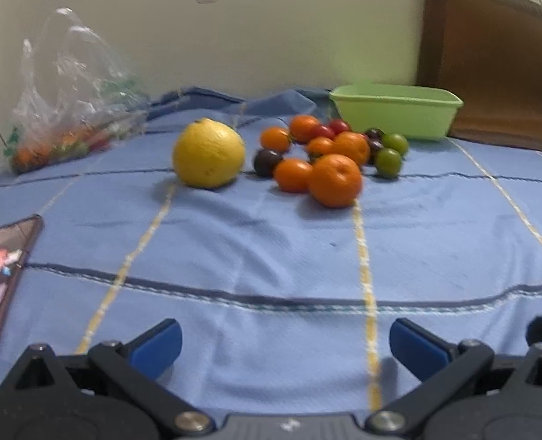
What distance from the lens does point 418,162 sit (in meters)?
0.324

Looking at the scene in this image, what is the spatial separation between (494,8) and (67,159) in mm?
721

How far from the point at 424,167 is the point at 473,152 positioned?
0.110 meters

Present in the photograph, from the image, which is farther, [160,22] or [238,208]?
[160,22]

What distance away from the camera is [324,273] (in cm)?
19.1

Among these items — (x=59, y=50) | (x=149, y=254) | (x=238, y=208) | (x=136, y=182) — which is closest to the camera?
(x=149, y=254)

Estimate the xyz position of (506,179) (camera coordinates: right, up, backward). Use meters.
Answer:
(0.252, 0.050, -0.291)

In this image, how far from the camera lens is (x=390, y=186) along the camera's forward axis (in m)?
0.277

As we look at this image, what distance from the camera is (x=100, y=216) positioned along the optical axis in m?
0.268

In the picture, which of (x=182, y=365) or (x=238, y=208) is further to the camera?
(x=238, y=208)

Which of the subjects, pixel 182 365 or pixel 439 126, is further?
pixel 439 126

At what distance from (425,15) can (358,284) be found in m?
0.482

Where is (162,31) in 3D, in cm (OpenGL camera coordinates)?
(-18.5, 32.0, -47.2)

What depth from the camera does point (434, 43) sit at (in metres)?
0.442

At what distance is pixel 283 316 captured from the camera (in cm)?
16.7

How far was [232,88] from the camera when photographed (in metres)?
0.531

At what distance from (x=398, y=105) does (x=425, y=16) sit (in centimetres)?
22.4

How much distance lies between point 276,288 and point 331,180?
0.095 m

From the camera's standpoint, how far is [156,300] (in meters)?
0.181

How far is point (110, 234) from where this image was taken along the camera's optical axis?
24.2 centimetres

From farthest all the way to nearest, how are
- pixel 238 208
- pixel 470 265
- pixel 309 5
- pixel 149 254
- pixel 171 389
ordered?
pixel 309 5
pixel 238 208
pixel 149 254
pixel 470 265
pixel 171 389

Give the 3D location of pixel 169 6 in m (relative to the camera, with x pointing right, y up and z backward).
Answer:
(-0.172, 0.356, -0.448)

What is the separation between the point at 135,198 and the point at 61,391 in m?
0.248
